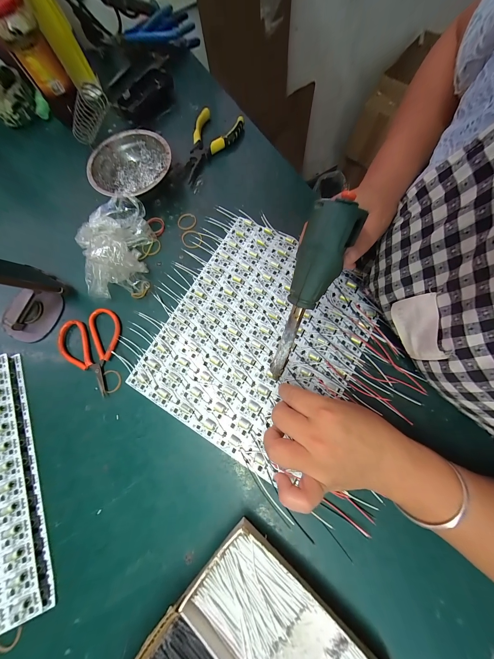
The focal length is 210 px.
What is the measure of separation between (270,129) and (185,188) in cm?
56.7

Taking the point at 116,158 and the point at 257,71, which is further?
the point at 257,71

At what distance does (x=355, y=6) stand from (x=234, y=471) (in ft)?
3.036

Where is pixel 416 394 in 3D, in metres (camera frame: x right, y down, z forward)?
(0.199, 0.076, 0.251)

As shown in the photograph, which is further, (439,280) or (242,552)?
(242,552)

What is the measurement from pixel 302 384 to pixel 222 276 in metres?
0.184

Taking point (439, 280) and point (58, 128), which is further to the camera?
point (58, 128)

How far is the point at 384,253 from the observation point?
0.217 metres

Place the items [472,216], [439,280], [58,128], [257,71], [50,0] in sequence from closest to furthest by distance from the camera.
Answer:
[472,216]
[439,280]
[50,0]
[58,128]
[257,71]

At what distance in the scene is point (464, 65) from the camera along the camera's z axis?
0.553 feet

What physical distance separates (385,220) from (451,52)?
7.36 inches

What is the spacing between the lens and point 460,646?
195mm

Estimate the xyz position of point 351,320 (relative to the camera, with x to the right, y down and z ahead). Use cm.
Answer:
(13.6, -1.1, 27.7)

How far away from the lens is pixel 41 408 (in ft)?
0.915

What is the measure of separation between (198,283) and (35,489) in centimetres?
31.6

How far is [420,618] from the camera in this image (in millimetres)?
202

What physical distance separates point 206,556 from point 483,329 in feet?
1.083

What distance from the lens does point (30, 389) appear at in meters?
0.285

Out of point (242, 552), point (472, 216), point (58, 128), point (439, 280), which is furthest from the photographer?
point (58, 128)

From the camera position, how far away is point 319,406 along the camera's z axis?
0.611 ft

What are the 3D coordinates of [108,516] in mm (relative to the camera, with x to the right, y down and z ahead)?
(-156, 212, 242)

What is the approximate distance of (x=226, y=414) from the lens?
0.260m

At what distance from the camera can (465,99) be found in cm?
16.3
